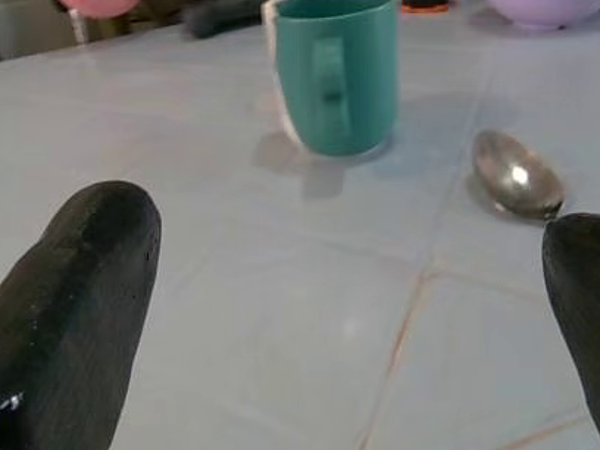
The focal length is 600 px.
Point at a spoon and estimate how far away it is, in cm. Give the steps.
Pixel: (521, 183)
Edges: (495, 201), (533, 154)
Apparent size = √((533 − 495)² + (201 − 154)²) = 60 px
Physical size ≈ 3.2 cm
Distance = focal length × physical size ÷ apparent size = 600 × 3.2 ÷ 60 = 32.0 cm
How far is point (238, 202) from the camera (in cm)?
35.6
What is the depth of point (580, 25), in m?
0.596
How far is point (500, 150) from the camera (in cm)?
32.2
